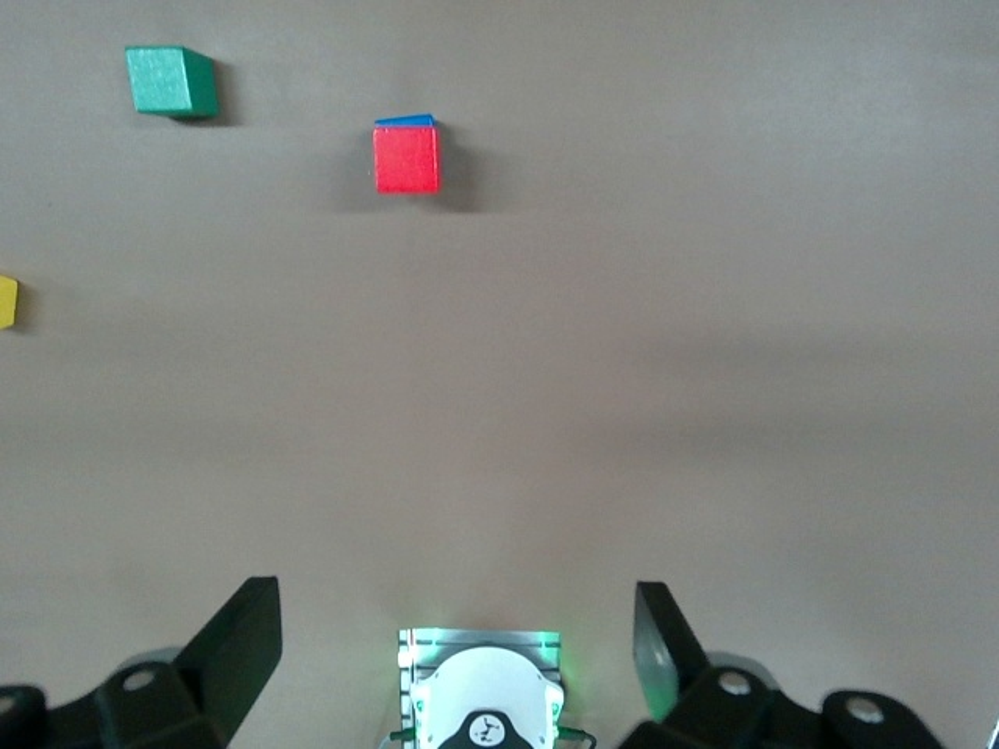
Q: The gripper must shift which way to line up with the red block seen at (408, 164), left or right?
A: Pretty sure it's left.
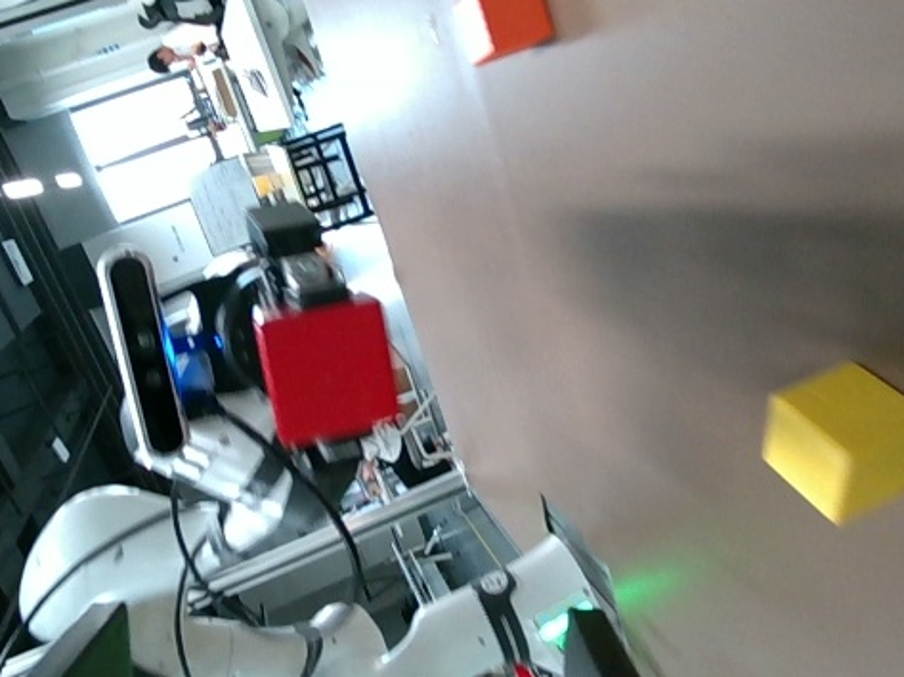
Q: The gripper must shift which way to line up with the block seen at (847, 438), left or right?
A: Pretty sure it's right.
